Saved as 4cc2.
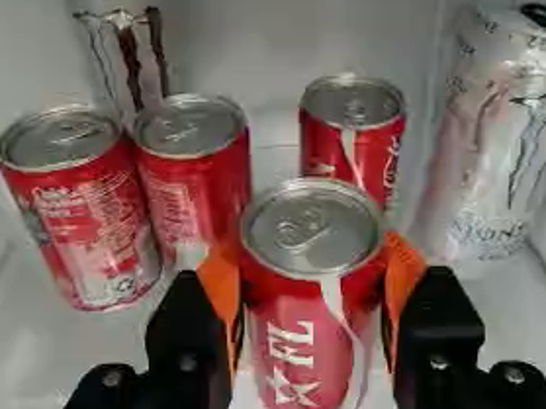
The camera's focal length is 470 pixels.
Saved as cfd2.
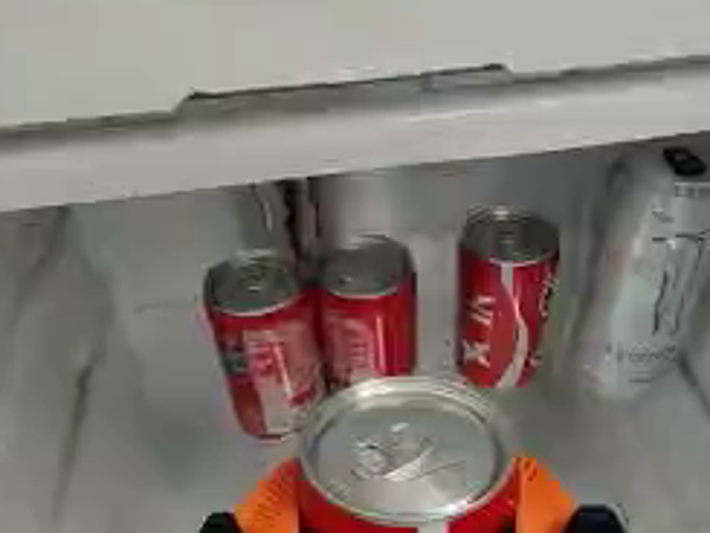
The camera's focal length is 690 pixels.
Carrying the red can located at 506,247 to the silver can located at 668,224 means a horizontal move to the right in the frame.
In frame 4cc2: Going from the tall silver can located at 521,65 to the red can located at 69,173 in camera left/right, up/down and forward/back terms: 0.195 m left, 0.046 m down and 0.003 m forward.
